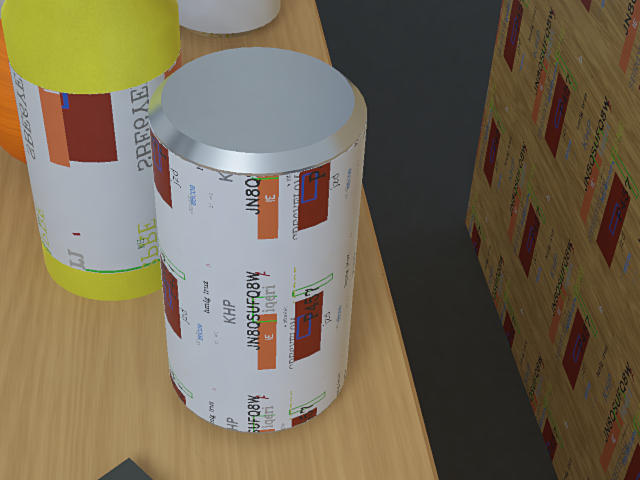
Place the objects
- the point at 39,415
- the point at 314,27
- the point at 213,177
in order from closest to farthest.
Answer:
the point at 213,177, the point at 39,415, the point at 314,27

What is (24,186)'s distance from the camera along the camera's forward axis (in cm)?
47.0

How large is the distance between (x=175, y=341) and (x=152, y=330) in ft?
0.17

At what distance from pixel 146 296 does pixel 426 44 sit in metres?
1.65

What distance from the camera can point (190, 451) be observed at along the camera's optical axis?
0.36 metres

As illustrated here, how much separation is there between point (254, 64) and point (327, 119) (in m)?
0.04

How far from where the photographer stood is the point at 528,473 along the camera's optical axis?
48.74 inches

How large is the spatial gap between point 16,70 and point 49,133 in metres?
0.02

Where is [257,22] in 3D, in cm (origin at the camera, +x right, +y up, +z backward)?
(-3.4, 12.0, -57.3)

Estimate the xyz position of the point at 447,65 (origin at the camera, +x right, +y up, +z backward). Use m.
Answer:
(0.238, 0.326, -1.940)

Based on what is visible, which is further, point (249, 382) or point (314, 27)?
point (314, 27)

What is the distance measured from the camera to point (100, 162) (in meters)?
0.37

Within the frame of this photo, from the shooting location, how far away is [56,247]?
407 mm

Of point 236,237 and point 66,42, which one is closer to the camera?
point 236,237

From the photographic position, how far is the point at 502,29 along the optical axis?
4.441ft

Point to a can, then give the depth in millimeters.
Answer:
(257, 232), 303 millimeters

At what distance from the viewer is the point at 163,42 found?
35.8 cm

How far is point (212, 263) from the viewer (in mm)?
315
